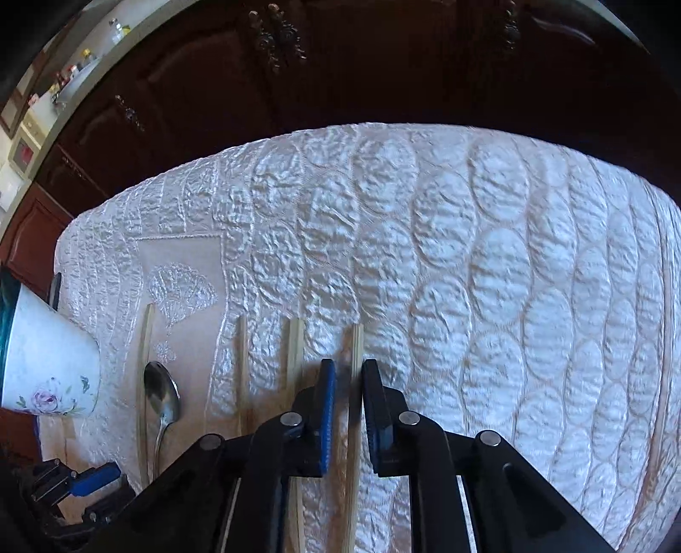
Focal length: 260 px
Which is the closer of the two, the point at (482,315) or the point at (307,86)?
the point at (482,315)

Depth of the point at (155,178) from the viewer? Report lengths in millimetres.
150 millimetres

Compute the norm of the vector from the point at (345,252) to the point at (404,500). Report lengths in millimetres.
122 millimetres

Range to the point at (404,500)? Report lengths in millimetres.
94 millimetres

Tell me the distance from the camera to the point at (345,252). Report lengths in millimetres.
123 millimetres

